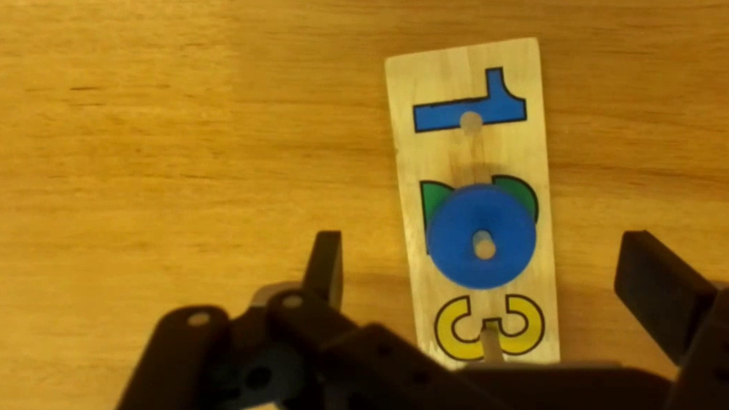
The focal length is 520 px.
**The stand at [425, 154] is how far from the camera, in m?**
0.195

**Depth reading at pixel [464, 173], in m?**
0.194

**how about pixel [601, 269], is it farther than 0.08 m from the camera
True or false?**
True.

**camera to pixel [113, 280] distance pls
Use m.**
0.224

**What's the camera's distance to pixel [494, 144], in m?**
0.190

**From where this photo was taken, how far away is pixel [687, 12], in m?**
0.175

**Could you estimate how far pixel [506, 124] is from the camera, in m?**
0.189

**Range to pixel [241, 16], in m?**
0.195

